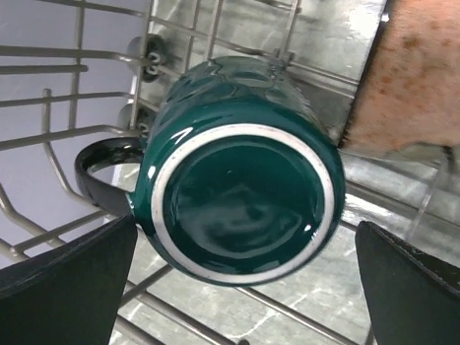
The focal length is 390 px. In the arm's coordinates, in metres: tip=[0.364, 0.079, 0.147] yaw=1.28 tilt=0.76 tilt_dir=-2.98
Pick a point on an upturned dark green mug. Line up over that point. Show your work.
Upturned dark green mug: pixel (237, 194)
Spot straight below the gripper: (251, 223)
Gap right in the image ≈ -0.005 m
Gap up in the image ≈ 0.012 m
Image right, in the arm's axes = (cos(yaw), sin(yaw)) = (cos(1.28), sin(1.28)) = (0.287, 0.958)
Image up, in the arm's axes = (-sin(yaw), cos(yaw)) = (-0.958, 0.287)
Move = gap right × image right + gap up × image up = -0.005 × (0.287, 0.958) + 0.012 × (-0.958, 0.287) = (-0.013, -0.001) m
New position = tip + move = (0.364, 0.079) + (-0.013, -0.001) = (0.351, 0.078) m
Distance to move = √((-0.013)² + (-0.001)²) = 0.013 m
Lined up before the move (within 0.02 m)? 0.013 < 0.02, so yes
